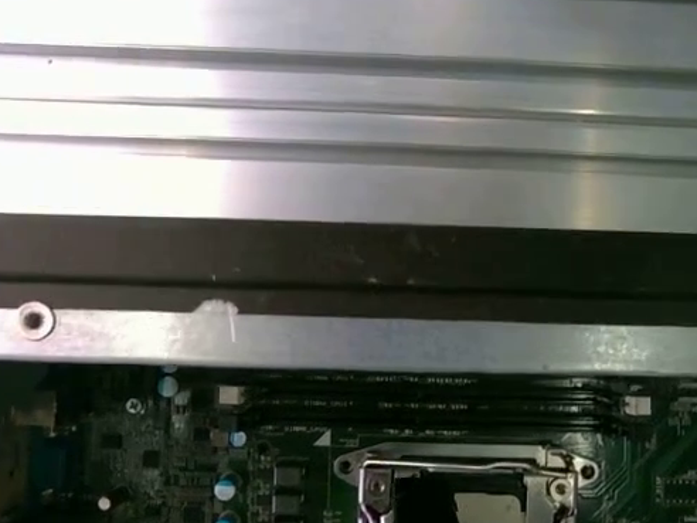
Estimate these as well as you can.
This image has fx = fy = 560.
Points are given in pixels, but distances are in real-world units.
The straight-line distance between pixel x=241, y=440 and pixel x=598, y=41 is 23cm.
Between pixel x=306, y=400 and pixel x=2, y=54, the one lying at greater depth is pixel x=2, y=54.
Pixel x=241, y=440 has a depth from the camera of 21cm.
